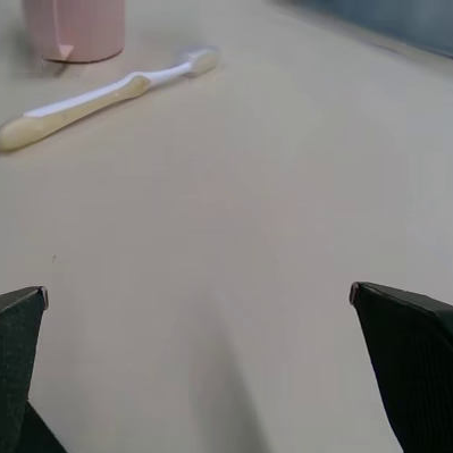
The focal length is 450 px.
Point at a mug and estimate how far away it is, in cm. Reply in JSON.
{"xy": [70, 31], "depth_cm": 32.6}
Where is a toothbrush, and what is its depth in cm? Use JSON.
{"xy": [38, 124], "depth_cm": 25.5}
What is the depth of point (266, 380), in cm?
15.3
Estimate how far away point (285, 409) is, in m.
0.145
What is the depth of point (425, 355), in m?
0.074
